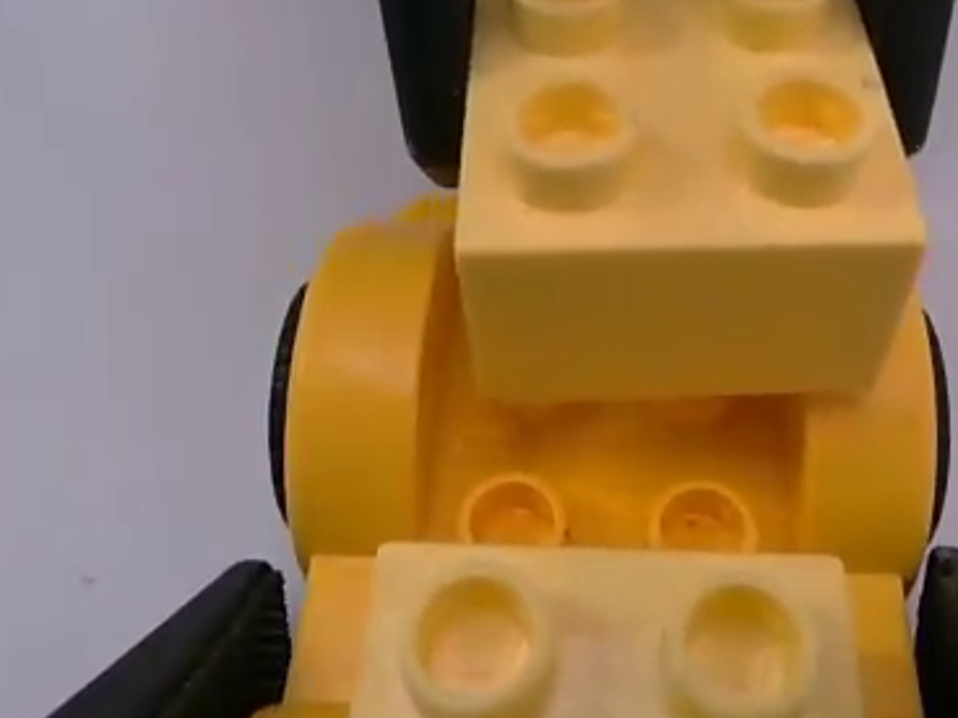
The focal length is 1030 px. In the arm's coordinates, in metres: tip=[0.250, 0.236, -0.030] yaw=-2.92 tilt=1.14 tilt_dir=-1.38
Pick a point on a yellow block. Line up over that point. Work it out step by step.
Yellow block: pixel (688, 318)
Going straight down, the gripper lands at: (596, 617)
Error right in the image ≈ 0.004 m
Error up in the image ≈ 0.008 m
Image right, in the arm's axes = (cos(yaw), sin(yaw)) = (cos(-2.92), sin(-2.92)) = (-0.976, -0.220)
Image up, in the arm's axes = (-sin(yaw), cos(yaw)) = (0.220, -0.976)
Move = error right × image right + error up × image up = 0.004 × (-0.976, -0.220) + 0.008 × (0.220, -0.976) = (-0.002, -0.009) m
Goal = tip + move = (0.250, 0.236) + (-0.002, -0.009) = (0.248, 0.227) m
Distance to move = √((-0.002)² + (-0.009)²) = 0.009 m
Lined up before moving (within 0.02 m)? 0.009 < 0.02, so yes
